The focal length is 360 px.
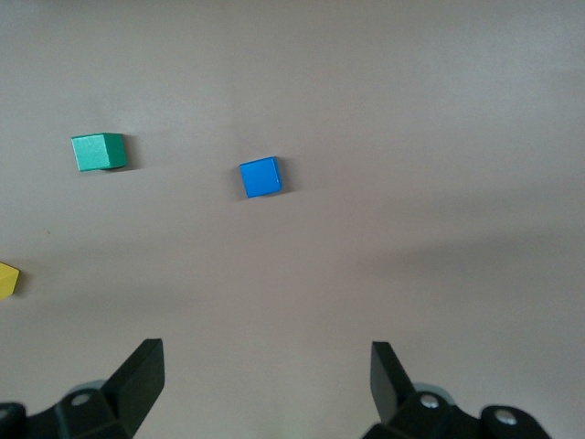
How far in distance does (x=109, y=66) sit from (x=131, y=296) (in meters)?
0.37

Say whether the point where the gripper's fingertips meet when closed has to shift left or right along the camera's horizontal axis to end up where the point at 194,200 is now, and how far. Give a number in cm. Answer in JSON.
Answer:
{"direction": "left", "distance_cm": 14.9}

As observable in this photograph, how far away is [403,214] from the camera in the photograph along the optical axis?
0.56 metres

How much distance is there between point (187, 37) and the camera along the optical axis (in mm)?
512

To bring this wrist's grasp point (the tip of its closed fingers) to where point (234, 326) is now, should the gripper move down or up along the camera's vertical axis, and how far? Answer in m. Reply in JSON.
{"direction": "down", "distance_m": 0.122}

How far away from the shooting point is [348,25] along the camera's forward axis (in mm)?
503

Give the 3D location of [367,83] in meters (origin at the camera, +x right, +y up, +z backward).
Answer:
(0.107, 0.202, -0.519)

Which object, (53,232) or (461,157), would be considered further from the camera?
(53,232)

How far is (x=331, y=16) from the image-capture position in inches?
19.72

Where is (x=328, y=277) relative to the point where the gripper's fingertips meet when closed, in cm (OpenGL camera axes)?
(6.6, -3.3, -41.9)

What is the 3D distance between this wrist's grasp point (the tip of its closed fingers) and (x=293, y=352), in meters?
0.48

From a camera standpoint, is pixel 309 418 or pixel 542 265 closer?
pixel 542 265

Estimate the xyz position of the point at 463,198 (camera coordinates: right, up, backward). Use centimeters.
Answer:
(26.4, 3.6, -54.9)

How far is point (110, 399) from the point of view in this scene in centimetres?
11.4

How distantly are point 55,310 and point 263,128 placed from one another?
1.572 ft

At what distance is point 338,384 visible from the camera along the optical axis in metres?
0.62

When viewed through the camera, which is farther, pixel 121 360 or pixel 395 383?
pixel 121 360

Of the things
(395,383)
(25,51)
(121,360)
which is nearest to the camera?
(395,383)

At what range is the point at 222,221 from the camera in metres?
0.57

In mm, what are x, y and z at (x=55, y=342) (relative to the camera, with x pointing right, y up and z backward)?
(-426, -216, -622)

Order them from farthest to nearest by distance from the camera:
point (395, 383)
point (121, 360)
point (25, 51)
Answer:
point (121, 360) → point (25, 51) → point (395, 383)

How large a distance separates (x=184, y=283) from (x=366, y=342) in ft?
1.06

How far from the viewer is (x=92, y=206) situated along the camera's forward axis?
0.57m

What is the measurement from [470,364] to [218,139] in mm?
567

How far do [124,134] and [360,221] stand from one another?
15.42 inches

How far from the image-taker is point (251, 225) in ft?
1.86

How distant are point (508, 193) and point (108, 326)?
699mm
